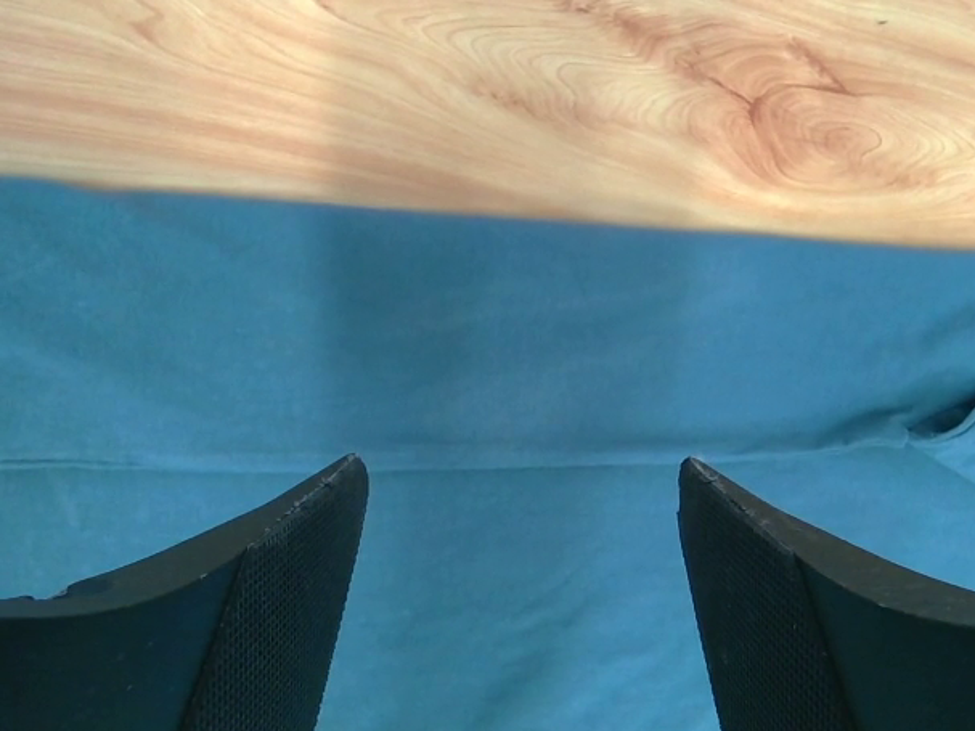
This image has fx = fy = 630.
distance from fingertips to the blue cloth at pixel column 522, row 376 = 4.1 inches.
